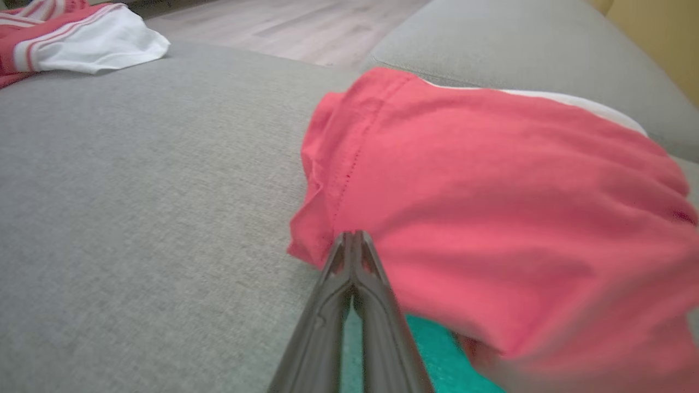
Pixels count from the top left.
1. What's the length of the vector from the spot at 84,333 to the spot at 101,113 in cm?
About 17.5 centimetres apart.
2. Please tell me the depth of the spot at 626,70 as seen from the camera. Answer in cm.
Somewhere near 40.8 centimetres.
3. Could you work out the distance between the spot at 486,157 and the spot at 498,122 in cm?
Approximately 2.8 centimetres.
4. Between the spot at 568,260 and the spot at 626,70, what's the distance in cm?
The distance is about 56.0 centimetres.
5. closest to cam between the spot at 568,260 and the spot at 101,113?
The spot at 568,260 is nearer the lens.
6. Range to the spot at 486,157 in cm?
Its depth is about 10.1 centimetres.
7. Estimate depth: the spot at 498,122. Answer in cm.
Roughly 11.6 centimetres.
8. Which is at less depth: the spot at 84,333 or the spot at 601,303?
The spot at 601,303 is closer.
